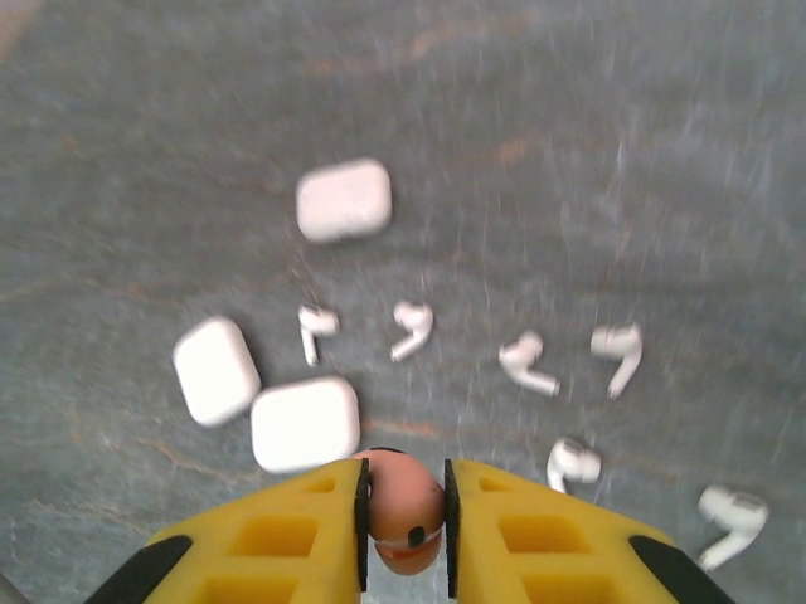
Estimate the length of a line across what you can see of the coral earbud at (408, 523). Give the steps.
Real size ≈ 2.2 cm
Endpoints: (393, 450), (419, 572)
Size in pixels = sqrt((419 - 393)^2 + (572 - 450)^2) = 125 px
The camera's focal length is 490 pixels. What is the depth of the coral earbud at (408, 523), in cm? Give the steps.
Distance = focal length * real size / size in pixels = 490 * 2.2 / 125 = 8.6 cm
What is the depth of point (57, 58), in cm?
47.0
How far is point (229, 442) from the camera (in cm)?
28.3
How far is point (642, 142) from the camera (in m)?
0.27
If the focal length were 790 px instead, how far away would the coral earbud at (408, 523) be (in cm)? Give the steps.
Distance = focal length * real size / size in pixels = 790 * 2.2 / 125 = 13.9 cm
